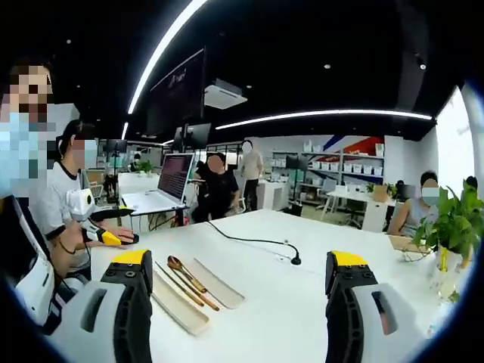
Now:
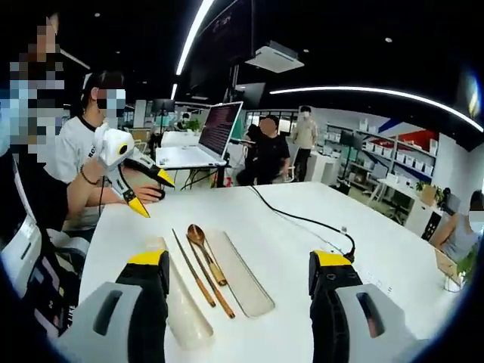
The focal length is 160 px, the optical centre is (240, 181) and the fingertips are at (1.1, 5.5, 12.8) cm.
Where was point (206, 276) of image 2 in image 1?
[190, 288]
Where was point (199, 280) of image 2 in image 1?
[186, 291]
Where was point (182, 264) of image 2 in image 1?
[170, 281]
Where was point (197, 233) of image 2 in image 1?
[175, 262]
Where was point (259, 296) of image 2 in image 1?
[232, 294]
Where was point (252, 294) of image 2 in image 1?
[227, 294]
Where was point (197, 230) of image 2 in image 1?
[175, 259]
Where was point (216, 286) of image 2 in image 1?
[200, 293]
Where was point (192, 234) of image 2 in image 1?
[172, 263]
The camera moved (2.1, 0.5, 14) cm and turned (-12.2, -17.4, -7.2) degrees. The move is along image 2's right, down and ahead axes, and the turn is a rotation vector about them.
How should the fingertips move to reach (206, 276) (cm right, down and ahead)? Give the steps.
In image 1: (190, 288)
Lens distortion: too large to triangulate
Estimated depth ~ 25.1 cm
Right of the camera ~ -6.3 cm
Down from the camera ~ 17.6 cm
Offset = (right, down, depth) - fingertips = (-6.3, 17.6, 25.1) - (1.1, 5.5, 12.8) = (-7.4, 12.1, 12.3) cm
If I closed now, would that point be between the fingertips? no
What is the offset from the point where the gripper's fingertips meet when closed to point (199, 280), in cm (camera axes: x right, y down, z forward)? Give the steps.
In image 1: (186, 291)
Lens distortion: too large to triangulate
Estimated depth ~ 23.8 cm
Right of the camera ~ -7.4 cm
Down from the camera ~ 17.7 cm
Offset = (right, down, depth) - fingertips = (-7.4, 17.7, 23.8) - (1.1, 5.5, 12.8) = (-8.5, 12.2, 11.0) cm
If I closed now, would that point be between the fingertips? no
